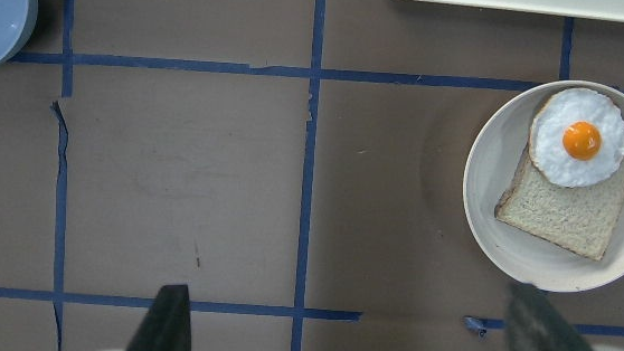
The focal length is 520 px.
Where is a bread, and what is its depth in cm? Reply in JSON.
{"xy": [576, 218], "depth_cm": 49.0}
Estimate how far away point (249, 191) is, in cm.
51.1
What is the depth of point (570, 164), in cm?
47.7
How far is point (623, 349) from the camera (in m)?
0.519
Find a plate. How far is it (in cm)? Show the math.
Position in the image: (527, 257)
Edge pixels: (560, 82), (560, 291)
Size in pixels = 291 − 82 = 209 px
Actual size ≈ 19.8 cm
Depth = focal length × actual size / size in pixels = 520 × 19.8 / 209 = 49.3 cm
